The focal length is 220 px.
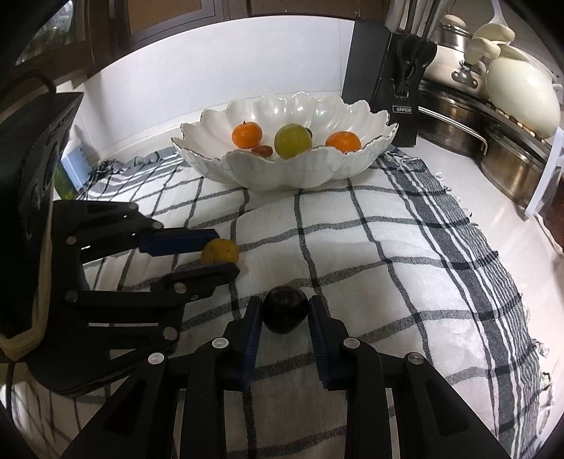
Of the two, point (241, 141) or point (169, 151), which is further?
point (169, 151)

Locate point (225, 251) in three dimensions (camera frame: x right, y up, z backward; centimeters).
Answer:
(-4.0, -0.6, -14.3)

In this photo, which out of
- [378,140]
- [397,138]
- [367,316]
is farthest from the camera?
[397,138]

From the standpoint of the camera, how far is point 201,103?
1.137ft

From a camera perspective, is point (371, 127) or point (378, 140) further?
point (371, 127)

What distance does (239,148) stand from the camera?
0.991 ft

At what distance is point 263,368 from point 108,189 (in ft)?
1.370

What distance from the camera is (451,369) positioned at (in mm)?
94

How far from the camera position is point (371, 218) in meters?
0.192

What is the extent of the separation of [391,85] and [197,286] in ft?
1.159

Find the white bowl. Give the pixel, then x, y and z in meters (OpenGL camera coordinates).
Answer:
[282,173], at (-0.003, 0.057, -0.174)

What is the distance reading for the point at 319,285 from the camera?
150 mm

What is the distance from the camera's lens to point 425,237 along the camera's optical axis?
6.75 inches

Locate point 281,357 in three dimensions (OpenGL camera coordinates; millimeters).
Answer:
(-2, -69, -119)

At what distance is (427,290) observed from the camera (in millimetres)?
136

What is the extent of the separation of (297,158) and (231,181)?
8.3cm

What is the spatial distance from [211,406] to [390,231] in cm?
18.5

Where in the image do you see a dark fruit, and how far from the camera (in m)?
(285, 314), 0.111 m

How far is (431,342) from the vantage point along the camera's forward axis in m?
0.110
